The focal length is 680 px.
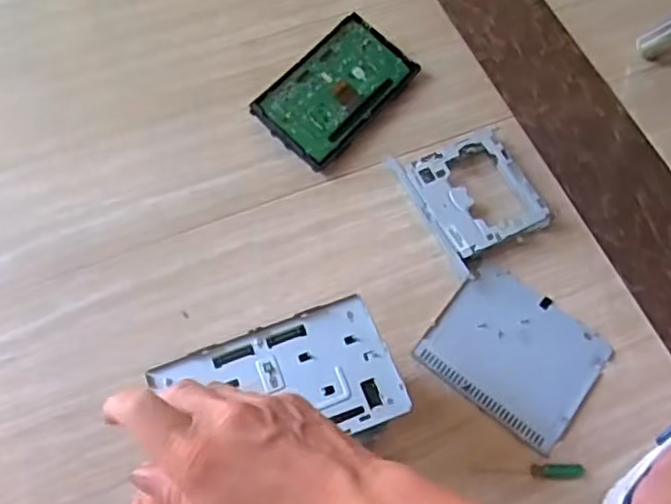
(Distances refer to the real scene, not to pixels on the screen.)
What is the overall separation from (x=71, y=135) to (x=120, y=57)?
13.0 cm

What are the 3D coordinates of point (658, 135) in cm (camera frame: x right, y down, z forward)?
(42.7, -15.4, 89.7)

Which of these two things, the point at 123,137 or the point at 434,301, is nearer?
the point at 434,301

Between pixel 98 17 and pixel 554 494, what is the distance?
0.82 metres

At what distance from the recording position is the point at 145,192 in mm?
813

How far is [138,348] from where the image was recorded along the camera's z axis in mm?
735

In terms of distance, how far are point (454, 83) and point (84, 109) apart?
0.48m

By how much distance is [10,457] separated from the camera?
0.67m

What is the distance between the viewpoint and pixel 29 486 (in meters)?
0.67

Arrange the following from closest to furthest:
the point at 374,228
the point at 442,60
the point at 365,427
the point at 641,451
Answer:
the point at 365,427
the point at 641,451
the point at 374,228
the point at 442,60

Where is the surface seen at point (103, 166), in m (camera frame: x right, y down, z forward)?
(-0.283, -0.105, 0.827)

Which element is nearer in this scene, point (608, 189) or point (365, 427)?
point (365, 427)

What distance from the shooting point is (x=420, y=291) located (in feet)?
2.54

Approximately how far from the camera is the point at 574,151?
86.7cm

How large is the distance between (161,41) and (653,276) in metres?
0.69

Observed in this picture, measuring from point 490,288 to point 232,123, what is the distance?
0.38 m

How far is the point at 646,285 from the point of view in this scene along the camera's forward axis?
79.2 centimetres

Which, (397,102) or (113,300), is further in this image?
(397,102)

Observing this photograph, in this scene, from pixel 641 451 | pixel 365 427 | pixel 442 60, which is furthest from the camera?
pixel 442 60

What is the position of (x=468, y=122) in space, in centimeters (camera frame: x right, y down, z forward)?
(17.3, -16.7, 87.8)

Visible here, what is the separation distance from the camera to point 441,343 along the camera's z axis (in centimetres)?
75.0

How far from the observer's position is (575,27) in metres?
0.94

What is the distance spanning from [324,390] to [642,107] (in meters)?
0.63
